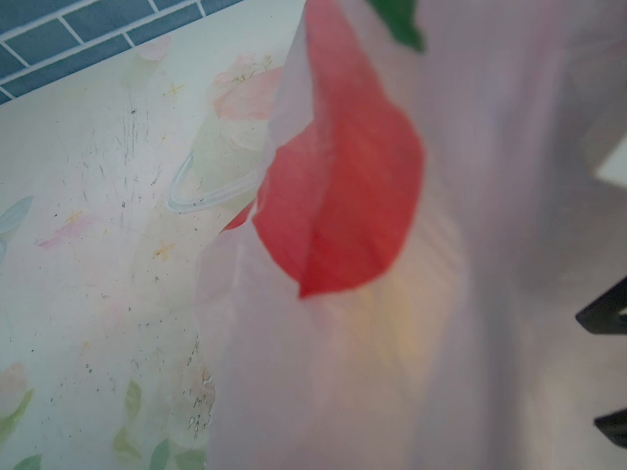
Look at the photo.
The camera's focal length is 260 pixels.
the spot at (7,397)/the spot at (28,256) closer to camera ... The spot at (7,397)
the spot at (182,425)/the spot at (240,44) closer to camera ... The spot at (182,425)
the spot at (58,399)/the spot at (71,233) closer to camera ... The spot at (58,399)
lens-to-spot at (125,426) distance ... 21.7 cm
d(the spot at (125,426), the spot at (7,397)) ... 13.3 cm
